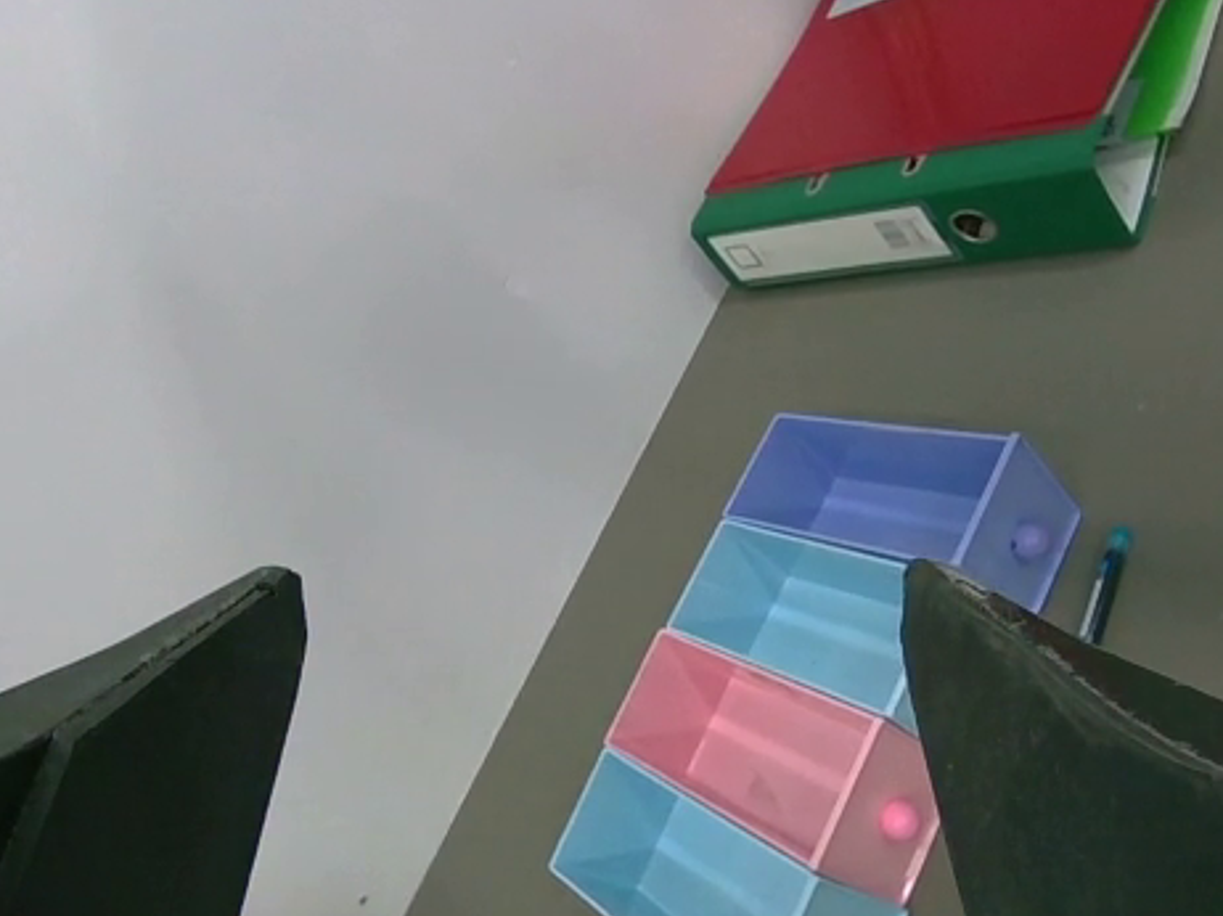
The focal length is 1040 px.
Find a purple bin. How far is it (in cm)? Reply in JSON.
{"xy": [996, 485], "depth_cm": 48.1}
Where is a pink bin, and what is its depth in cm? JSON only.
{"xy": [755, 750], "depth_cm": 59.3}
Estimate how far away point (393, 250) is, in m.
0.685
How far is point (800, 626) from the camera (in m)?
0.617
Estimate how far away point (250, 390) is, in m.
0.642
